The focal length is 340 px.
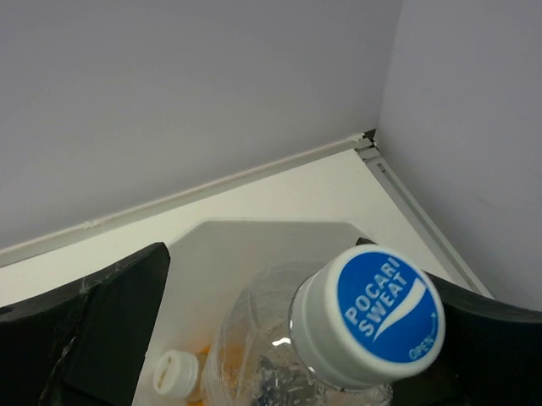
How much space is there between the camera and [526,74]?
0.33m

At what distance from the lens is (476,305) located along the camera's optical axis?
0.246 ft

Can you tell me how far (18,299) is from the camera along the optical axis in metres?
0.50

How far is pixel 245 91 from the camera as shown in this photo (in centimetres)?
48.9

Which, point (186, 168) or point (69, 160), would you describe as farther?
point (186, 168)

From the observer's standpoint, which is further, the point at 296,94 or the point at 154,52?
the point at 296,94

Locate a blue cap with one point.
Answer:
(368,313)

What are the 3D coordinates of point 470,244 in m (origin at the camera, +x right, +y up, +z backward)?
(0.294, -0.059, -0.494)

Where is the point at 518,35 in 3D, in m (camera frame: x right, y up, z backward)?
(0.243, 0.168, -0.327)

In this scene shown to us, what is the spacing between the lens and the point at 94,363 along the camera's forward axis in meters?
0.09

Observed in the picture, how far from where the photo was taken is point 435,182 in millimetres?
532

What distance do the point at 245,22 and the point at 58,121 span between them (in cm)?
26.8

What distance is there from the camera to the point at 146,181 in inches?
21.67

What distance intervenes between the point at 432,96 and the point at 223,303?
16.34 inches

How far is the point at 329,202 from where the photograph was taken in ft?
1.83

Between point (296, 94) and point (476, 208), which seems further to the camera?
point (296, 94)

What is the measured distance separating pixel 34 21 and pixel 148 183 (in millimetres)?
269

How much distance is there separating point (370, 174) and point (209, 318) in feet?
1.41
